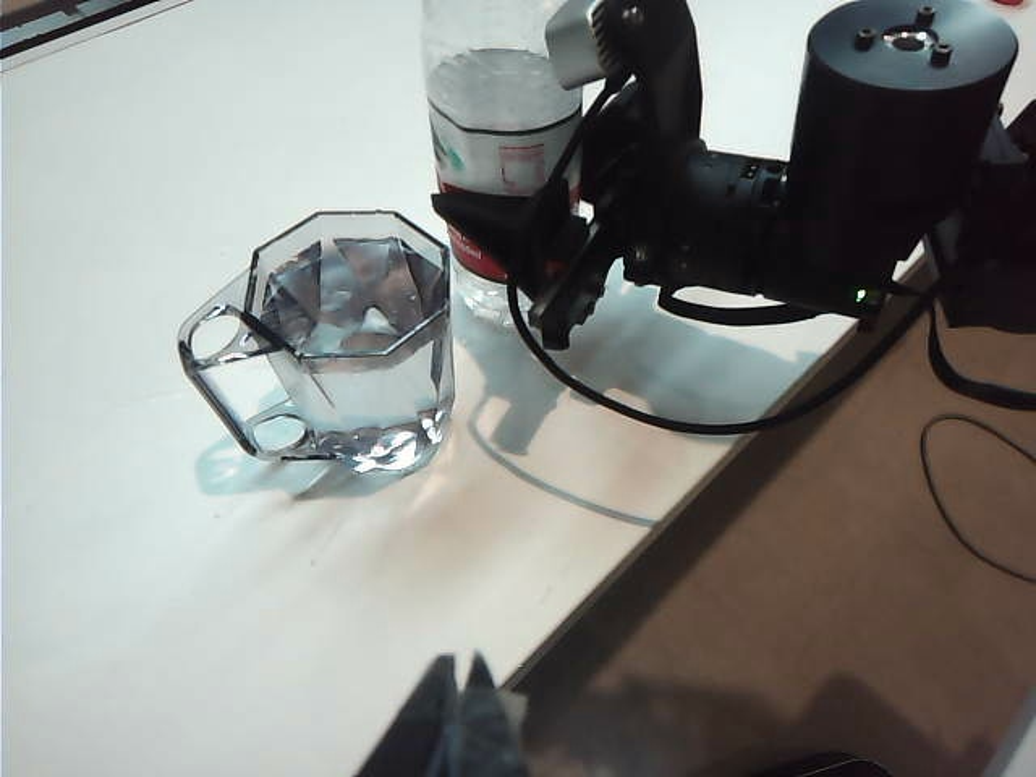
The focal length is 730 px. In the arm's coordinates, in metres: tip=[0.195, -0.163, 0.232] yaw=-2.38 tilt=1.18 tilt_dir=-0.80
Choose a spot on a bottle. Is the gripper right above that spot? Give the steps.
Bottle: at (502, 114)
Going straight down, the gripper lands: below the picture
Error right in the picture ~ -0.006 m
Error up in the picture ~ 0.238 m
Picture right, in the arm's axes = (cos(yaw), sin(yaw)) = (cos(-2.38), sin(-2.38)) = (-0.724, -0.690)
Picture up, in the arm's axes = (-sin(yaw), cos(yaw)) = (0.690, -0.724)
Move = error right * picture right + error up * picture up = -0.006 * (-0.724, -0.690) + 0.238 * (0.690, -0.724) = (0.169, -0.168) m
Goal = tip + move = (0.195, -0.163) + (0.169, -0.168) = (0.364, -0.331) m
Distance to move = sqrt(0.169**2 + (-0.168)**2) = 0.238 m
Lined up (within 0.02 m)? 0.238 >= 0.02, so no
